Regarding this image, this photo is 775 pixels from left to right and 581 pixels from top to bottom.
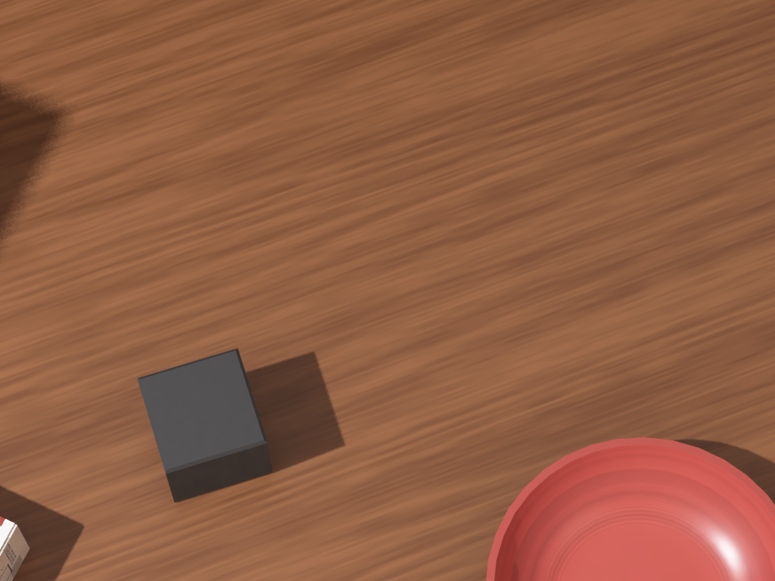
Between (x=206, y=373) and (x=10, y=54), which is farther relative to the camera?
(x=10, y=54)

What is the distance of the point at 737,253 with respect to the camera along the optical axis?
960 mm

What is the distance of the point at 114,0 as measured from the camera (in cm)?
100.4

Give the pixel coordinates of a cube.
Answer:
(206, 425)

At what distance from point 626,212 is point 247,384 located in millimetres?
179

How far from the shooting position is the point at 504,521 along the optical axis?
0.892 m

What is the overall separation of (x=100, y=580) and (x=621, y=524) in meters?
0.202

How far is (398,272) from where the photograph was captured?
3.141 ft

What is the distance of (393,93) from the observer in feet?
3.239

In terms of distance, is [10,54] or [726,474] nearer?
[726,474]

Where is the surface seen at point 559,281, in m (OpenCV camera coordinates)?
(0.070, -0.004, 0.956)

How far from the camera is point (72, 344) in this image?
94.7 cm

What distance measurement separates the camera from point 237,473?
0.913m

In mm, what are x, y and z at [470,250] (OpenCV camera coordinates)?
(34, -16, 961)

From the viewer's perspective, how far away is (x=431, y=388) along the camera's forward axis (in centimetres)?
93.9

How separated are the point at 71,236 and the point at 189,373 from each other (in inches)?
3.92
